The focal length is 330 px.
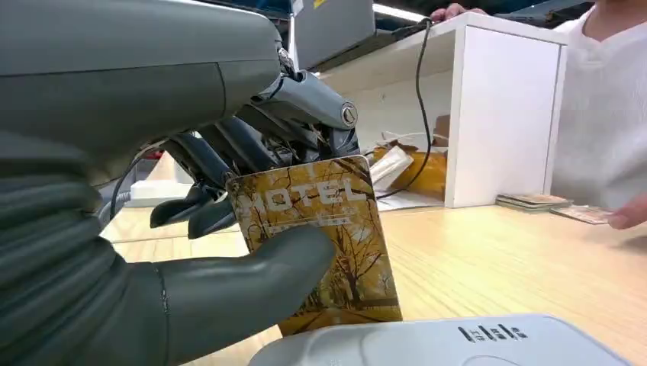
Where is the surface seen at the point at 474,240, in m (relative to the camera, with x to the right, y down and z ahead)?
(0.146, 0.054, 0.318)

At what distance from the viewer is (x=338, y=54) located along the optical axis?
0.625 metres

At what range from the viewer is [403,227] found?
36.0 cm

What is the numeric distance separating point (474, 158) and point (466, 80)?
0.103 meters

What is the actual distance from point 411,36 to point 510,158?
0.230 meters

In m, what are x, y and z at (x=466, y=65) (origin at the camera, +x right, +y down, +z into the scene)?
(0.181, -0.151, 0.417)

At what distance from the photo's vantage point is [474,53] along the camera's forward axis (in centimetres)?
41.9

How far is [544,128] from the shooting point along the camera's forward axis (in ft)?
1.601

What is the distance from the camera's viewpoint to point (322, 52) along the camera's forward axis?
2.198ft

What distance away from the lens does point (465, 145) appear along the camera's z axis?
17.07 inches

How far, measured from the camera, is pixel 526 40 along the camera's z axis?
0.450 meters

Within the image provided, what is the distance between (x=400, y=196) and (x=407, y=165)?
53mm

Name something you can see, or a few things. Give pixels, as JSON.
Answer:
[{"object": "yellow hotel card", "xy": [357, 255]}, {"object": "pale grey sensor", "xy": [451, 344]}]

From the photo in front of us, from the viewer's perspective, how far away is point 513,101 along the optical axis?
0.457 meters

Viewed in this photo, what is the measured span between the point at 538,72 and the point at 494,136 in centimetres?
11.9
